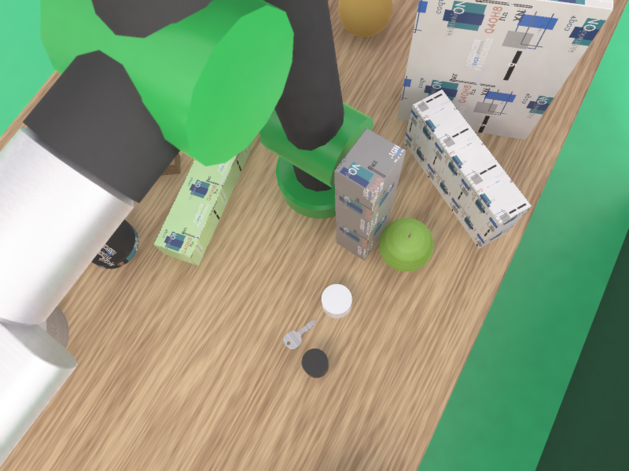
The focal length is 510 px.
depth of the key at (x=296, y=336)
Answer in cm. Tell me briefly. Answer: Around 57.2 cm.
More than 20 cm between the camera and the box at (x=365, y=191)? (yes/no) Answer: yes
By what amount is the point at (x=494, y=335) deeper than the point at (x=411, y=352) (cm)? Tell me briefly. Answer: Approximately 72.7 cm.
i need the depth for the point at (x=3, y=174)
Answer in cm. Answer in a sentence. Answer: It's about 21.4 cm away.
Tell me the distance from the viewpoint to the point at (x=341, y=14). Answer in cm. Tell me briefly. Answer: Maybe 66.9 cm.
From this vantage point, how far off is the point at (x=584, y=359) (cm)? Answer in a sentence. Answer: It's roughly 122.2 cm from the lens.
